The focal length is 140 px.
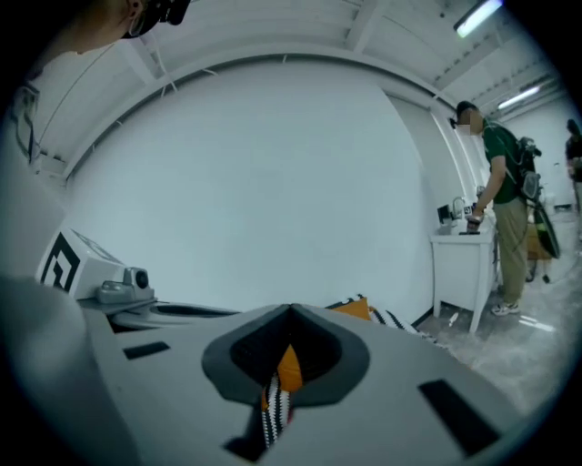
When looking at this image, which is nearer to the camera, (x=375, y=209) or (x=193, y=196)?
(x=193, y=196)

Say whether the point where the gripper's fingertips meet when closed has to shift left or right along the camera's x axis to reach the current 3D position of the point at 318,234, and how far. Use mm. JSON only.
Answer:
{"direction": "right", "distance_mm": 166}

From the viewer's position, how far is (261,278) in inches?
29.53

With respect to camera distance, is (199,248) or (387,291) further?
(387,291)

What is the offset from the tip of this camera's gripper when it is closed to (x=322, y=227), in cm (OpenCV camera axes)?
(18.8, -11.0, 67.8)

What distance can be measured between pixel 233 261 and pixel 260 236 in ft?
0.697

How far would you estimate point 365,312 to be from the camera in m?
0.614

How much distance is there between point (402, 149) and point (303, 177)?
0.974 metres

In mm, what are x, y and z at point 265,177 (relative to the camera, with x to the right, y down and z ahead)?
(-145, -346, 747)

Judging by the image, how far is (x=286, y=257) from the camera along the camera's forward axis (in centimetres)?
76.3

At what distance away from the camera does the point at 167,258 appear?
68.8 centimetres

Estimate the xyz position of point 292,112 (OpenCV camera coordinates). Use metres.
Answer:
(0.008, -0.866, 0.761)

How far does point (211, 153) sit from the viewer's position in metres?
0.705

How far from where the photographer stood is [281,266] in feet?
2.492

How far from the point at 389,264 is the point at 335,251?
1.445ft

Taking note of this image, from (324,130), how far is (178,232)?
3.774 feet

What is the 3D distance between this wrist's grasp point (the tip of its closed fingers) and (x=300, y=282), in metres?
0.697

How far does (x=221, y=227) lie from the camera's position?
0.722 metres

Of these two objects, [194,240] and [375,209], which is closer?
[194,240]

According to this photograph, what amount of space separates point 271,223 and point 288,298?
0.442 meters

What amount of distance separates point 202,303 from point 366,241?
1.102m

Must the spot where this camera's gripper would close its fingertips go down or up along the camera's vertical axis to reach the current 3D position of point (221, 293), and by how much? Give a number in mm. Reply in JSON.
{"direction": "down", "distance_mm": 280}

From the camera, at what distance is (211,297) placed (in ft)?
2.354

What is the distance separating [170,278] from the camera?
690 millimetres

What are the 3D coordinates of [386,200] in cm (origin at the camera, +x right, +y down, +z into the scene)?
(66.6, -25.5, 83.6)
